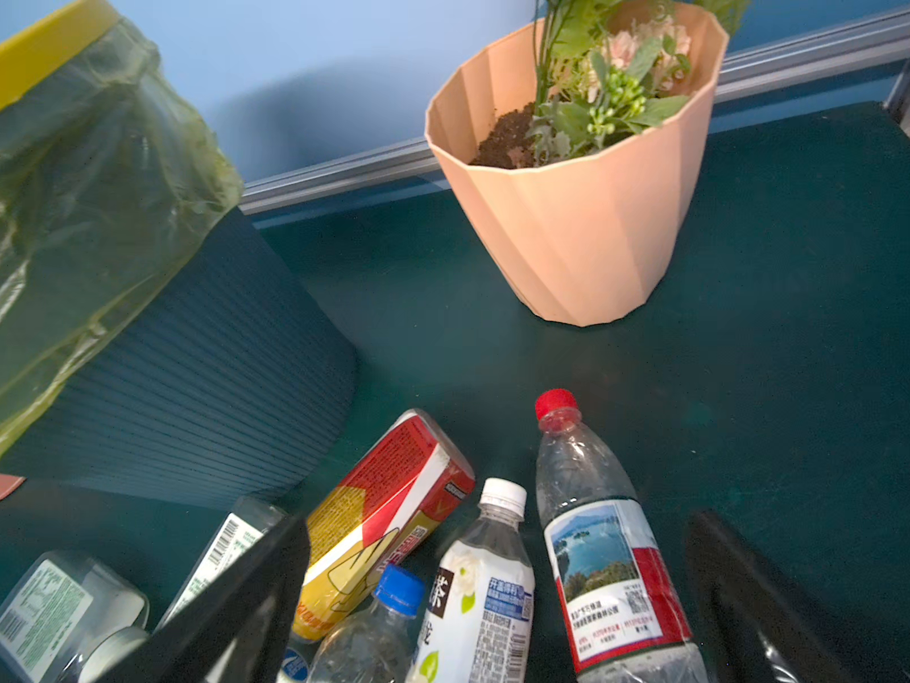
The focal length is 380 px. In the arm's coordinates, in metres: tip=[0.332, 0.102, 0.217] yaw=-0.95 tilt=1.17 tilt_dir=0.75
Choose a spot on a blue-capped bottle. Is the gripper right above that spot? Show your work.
Blue-capped bottle: pixel (384, 621)
Going straight down, the gripper lands at: (561, 596)
Gap right in the picture ≈ -0.112 m
Gap up in the picture ≈ -0.007 m
Picture right, in the arm's axes = (cos(yaw), sin(yaw)) = (cos(-0.95), sin(-0.95)) = (0.582, -0.813)
Picture up, in the arm's axes = (-sin(yaw), cos(yaw)) = (0.813, 0.582)
Move = gap right · picture right + gap up · picture up = -0.112 · (0.582, -0.813) + (-0.007) · (0.813, 0.582) = (-0.071, 0.087) m
New position = tip + move = (0.332, 0.102) + (-0.071, 0.087) = (0.261, 0.189) m
Length of the move = √((-0.071)² + 0.087²) = 0.112 m
Lined up (within 0.02 m)? 0.112 ≥ 0.02, so no
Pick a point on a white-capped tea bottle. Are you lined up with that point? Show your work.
White-capped tea bottle: pixel (484, 585)
Going straight down, the gripper lands at: (561, 596)
Gap right in the picture ≈ -0.042 m
Gap up in the picture ≈ 0.005 m
Picture right, in the arm's axes = (cos(yaw), sin(yaw)) = (cos(-0.95), sin(-0.95)) = (0.582, -0.813)
Picture up, in the arm's axes = (-sin(yaw), cos(yaw)) = (0.813, 0.582)
Move = gap right · picture right + gap up · picture up = -0.042 · (0.582, -0.813) + 0.005 · (0.813, 0.582) = (-0.020, 0.037) m
New position = tip + move = (0.332, 0.102) + (-0.020, 0.037) = (0.312, 0.139) m
Length of the move = √((-0.020)² + 0.037²) = 0.042 m
Lined up (within 0.02 m)? 0.042 ≥ 0.02, so no
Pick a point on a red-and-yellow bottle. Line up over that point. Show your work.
Red-and-yellow bottle: pixel (390, 502)
Going straight down, the gripper lands at: (561, 596)
Gap right in the picture ≈ -0.105 m
Gap up in the picture ≈ 0.051 m
Picture right, in the arm's axes = (cos(yaw), sin(yaw)) = (cos(-0.95), sin(-0.95)) = (0.582, -0.813)
Picture up, in the arm's axes = (-sin(yaw), cos(yaw)) = (0.813, 0.582)
Move = gap right · picture right + gap up · picture up = -0.105 · (0.582, -0.813) + 0.051 · (0.813, 0.582) = (-0.020, 0.115) m
New position = tip + move = (0.332, 0.102) + (-0.020, 0.115) = (0.312, 0.217) m
Length of the move = √((-0.020)² + 0.115²) = 0.117 m
Already lined up (within 0.02 m)? 0.117 ≥ 0.02, so no
